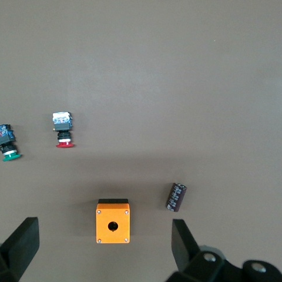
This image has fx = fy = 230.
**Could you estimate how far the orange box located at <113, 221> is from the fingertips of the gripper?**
Approximately 344 millimeters.

